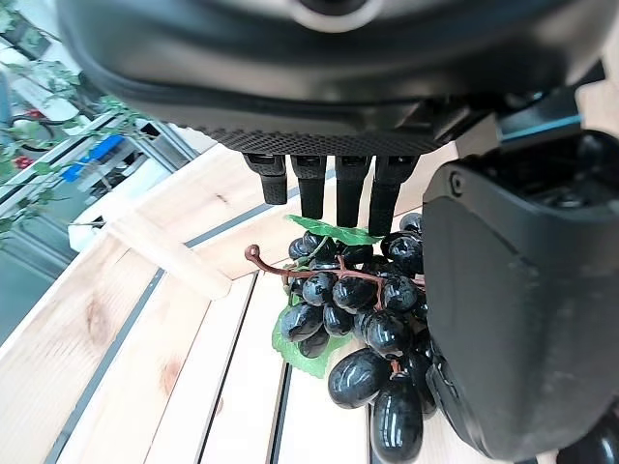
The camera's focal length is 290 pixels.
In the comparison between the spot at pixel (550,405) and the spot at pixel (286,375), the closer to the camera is the spot at pixel (550,405).
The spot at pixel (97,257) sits 26.5cm from the camera.
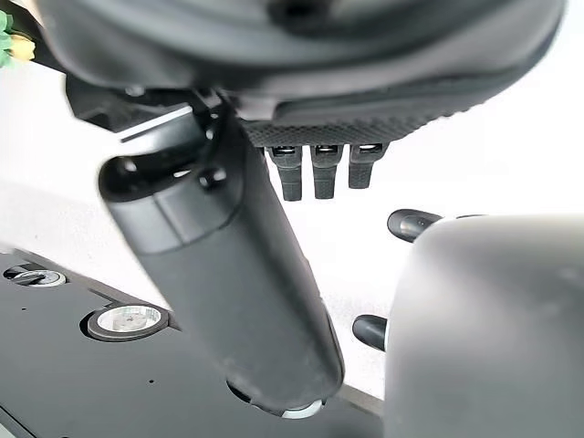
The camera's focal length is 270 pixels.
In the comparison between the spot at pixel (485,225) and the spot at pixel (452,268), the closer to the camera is the spot at pixel (452,268).
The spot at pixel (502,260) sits 8.3cm from the camera.
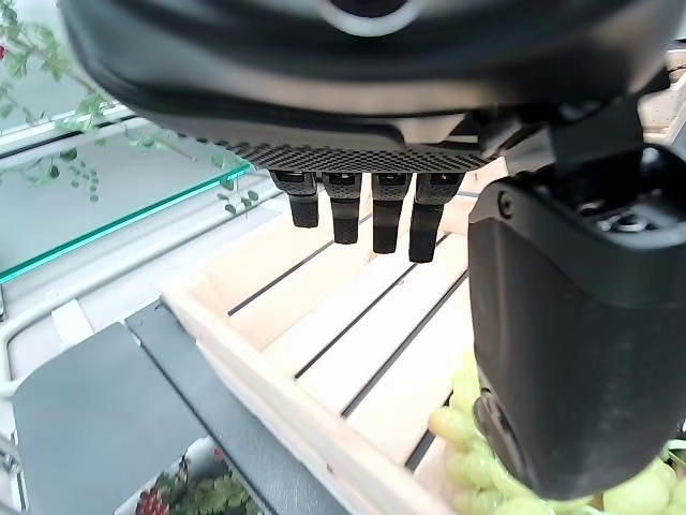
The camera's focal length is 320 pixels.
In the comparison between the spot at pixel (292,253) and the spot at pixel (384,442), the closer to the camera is the spot at pixel (384,442).
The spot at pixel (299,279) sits 38.7cm from the camera.
